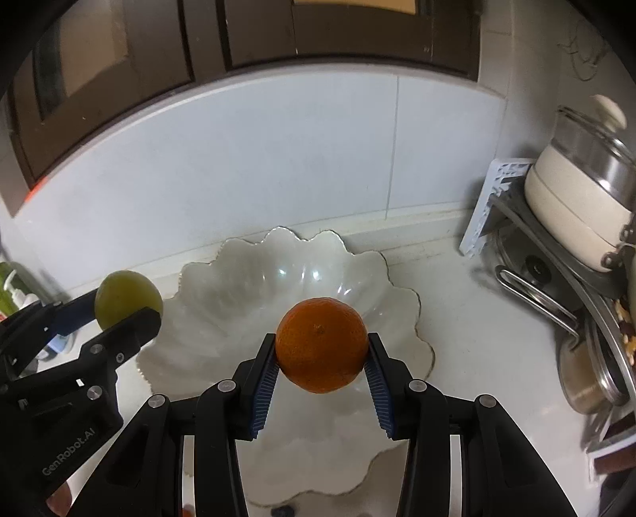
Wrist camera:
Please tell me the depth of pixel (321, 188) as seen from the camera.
The camera is 278 millimetres from pixel (321, 188).
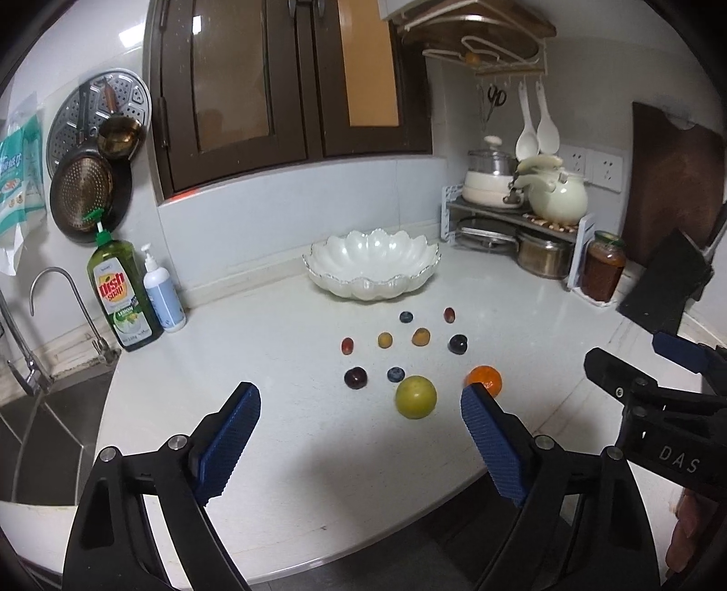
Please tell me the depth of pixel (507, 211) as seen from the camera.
The camera is 586 millimetres from pixel (507, 211).
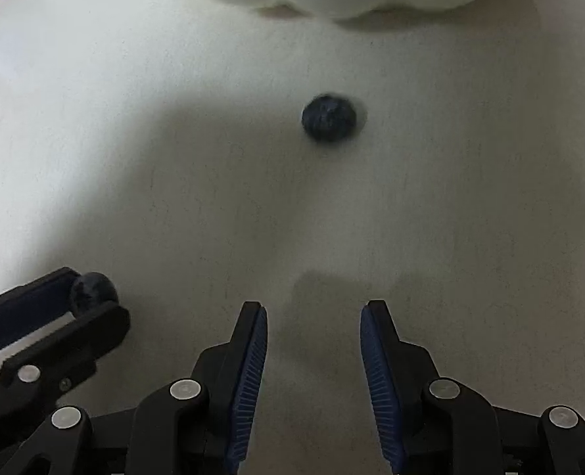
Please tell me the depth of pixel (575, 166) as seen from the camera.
The camera is 142 millimetres from pixel (575, 166).
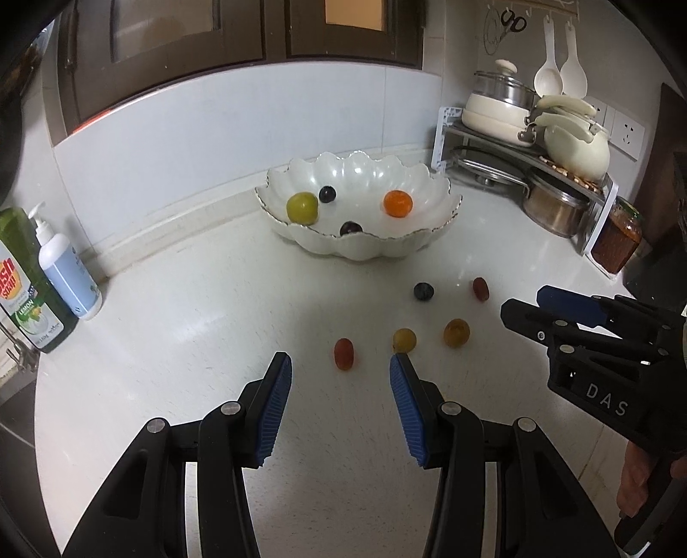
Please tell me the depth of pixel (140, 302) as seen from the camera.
The camera is 281 millimetres from pixel (140, 302).
